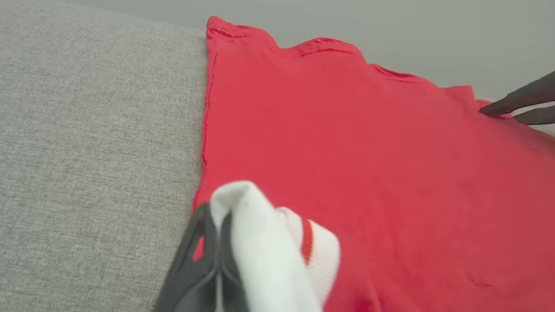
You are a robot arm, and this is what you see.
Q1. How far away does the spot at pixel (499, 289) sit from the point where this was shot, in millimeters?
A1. I'd estimate 199 mm.

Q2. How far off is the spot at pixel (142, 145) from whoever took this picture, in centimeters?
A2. I'd say 19.2 cm.

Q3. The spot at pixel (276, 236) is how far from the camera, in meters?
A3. That's 0.079 m.

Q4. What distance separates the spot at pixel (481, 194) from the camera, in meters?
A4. About 0.256 m from the camera.

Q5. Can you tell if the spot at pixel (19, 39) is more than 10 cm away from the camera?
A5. Yes.

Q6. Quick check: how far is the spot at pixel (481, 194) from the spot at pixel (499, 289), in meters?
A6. The distance is about 0.073 m.

